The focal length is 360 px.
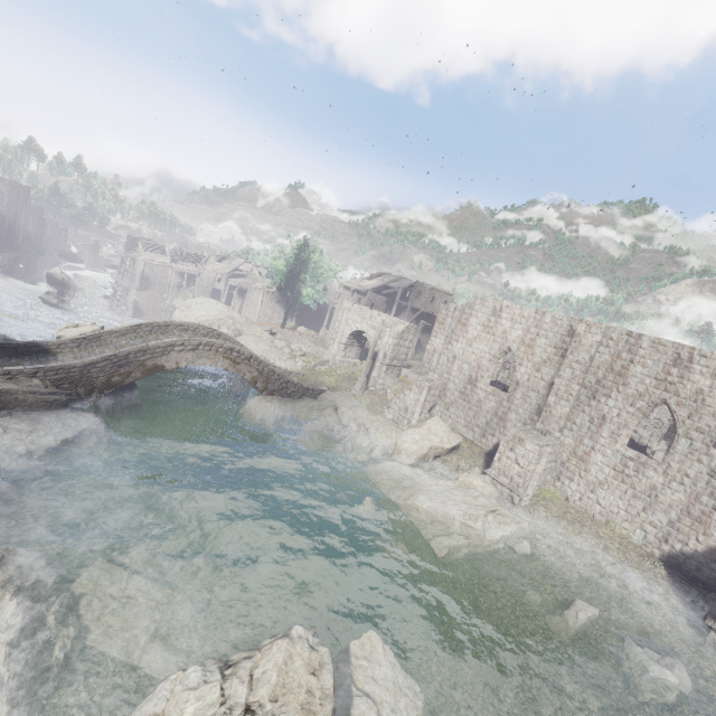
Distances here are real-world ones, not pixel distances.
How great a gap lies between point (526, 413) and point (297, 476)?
1433cm

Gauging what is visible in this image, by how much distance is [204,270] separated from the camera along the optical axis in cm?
6412

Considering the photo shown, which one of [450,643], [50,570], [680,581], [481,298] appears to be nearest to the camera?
[50,570]

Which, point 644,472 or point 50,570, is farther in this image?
point 644,472

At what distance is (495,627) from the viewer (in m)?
12.5

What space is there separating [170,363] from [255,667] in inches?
672

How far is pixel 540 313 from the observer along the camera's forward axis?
72.6 ft

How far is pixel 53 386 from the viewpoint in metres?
16.9

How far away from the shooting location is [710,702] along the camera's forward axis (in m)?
11.3

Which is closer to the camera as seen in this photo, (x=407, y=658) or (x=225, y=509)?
(x=407, y=658)

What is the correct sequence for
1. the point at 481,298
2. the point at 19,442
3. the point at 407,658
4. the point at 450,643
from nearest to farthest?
the point at 407,658 → the point at 450,643 → the point at 19,442 → the point at 481,298

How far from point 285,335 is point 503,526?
32.9 metres

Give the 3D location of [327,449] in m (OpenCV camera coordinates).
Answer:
(-1.91, 5.65, 22.17)

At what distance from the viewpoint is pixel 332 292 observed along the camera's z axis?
64.4 m

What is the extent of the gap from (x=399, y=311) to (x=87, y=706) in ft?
135

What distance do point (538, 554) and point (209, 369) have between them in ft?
90.4

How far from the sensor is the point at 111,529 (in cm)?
1248

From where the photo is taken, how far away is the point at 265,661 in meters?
6.70

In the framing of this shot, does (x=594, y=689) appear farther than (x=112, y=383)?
No

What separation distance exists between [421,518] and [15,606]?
557 inches

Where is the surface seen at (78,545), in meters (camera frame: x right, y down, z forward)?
(-8.92, 5.99, 11.45)

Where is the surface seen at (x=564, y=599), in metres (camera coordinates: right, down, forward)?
(8.18, 9.55, 14.18)

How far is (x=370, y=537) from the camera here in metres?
15.6
